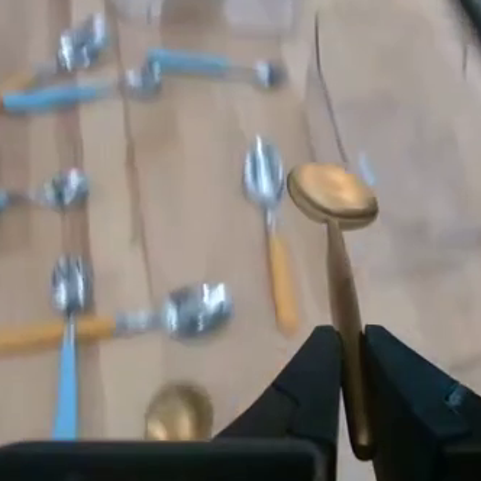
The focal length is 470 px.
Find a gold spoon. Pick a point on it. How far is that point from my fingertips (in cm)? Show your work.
Where the fingertips would meet: pixel (349, 339), depth ≈ 10.9 cm
Gold spoon: pixel (177, 417), depth ≈ 36.0 cm
Ahead = object depth − fingertip depth = 36.0 − 10.9 = 25.1 cm
Right of the fingertips ≈ -10.8 cm
Down from the fingertips ≈ 10.3 cm
Straight-line distance = √(ahead² + right² + down²) = √(25.1² + (-10.8)² + 10.3²) = 29.2 cm
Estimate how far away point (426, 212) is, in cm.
51.0
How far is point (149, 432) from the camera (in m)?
0.351
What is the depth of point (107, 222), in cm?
42.1
